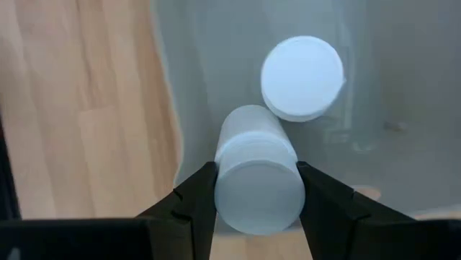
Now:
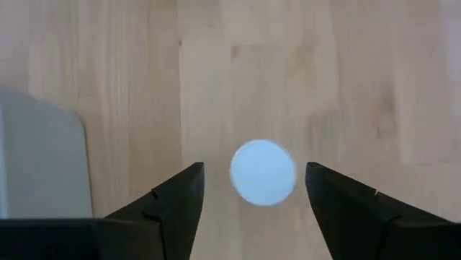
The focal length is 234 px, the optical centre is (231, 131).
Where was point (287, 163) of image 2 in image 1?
moved
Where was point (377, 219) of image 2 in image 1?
on the gripper
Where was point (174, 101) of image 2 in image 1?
out of view
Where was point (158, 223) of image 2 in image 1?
on the gripper
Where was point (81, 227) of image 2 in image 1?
on the gripper
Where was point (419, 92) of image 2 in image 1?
out of view
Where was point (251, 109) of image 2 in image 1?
out of view
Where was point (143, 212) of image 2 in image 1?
on the gripper
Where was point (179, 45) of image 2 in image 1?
out of view
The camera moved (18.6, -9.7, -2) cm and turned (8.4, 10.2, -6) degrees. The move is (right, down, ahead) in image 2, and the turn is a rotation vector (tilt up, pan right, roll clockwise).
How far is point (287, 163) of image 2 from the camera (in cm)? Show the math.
Same point in image 1: it moved, so can't triangulate
Depth ≈ 12.8 cm
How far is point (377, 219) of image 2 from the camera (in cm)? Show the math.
Same point in image 1: it moves with the camera, so can't triangulate
Depth ≈ 6.0 cm
